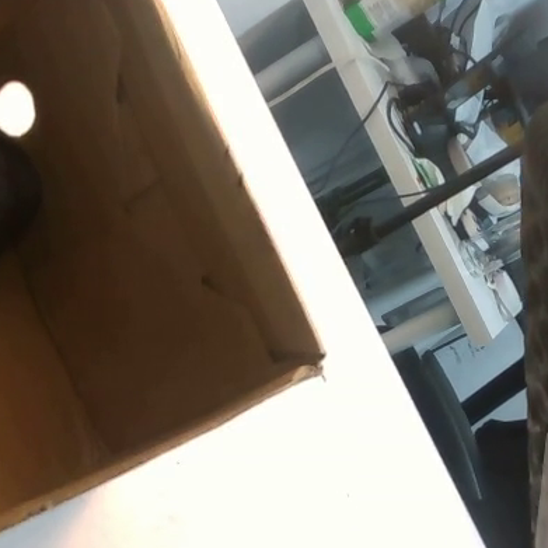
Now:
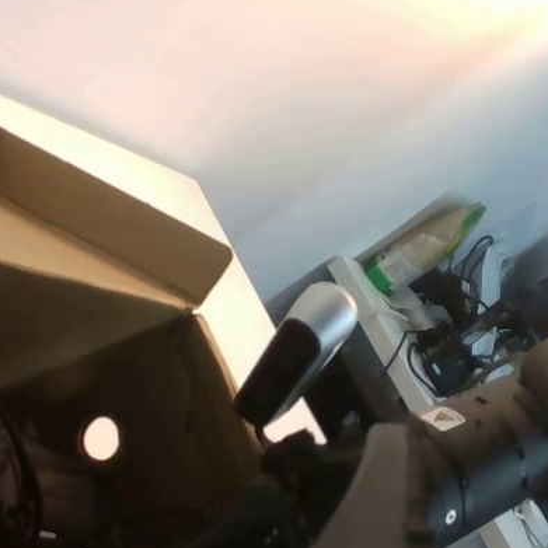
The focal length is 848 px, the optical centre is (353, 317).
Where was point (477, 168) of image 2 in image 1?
out of view
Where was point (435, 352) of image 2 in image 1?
[416, 110]
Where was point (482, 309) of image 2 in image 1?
[471, 64]
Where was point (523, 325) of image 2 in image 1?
[511, 95]
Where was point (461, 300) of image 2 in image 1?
[449, 55]
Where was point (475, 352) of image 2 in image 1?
[459, 118]
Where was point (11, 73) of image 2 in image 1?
out of view
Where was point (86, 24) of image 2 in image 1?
out of view
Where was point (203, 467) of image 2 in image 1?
[142, 147]
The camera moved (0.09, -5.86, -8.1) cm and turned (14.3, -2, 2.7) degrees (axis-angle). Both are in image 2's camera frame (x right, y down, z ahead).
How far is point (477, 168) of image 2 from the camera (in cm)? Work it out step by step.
Same point in image 1: out of view, so can't triangulate
Depth by eye: about 145.9 cm
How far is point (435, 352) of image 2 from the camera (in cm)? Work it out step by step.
Same point in image 1: (416, 110)
Lens distortion: small
With the camera's turn undone = (416, 110) rotated by (-14.3, 2, -2.7) degrees = (439, 322)
Shift in y = 322 - 352 = -30 px
Pixels from centre = 322 - 317 = 5 px
Depth = (focal length * move down - pixels from centre * move ahead) / shift = (848 * (-5.86) - 5 * (-8.1)) / (-30) = (-4969.28 - (-40.5)) / (-30) = -4928.78 / (-30) = 164.3 cm
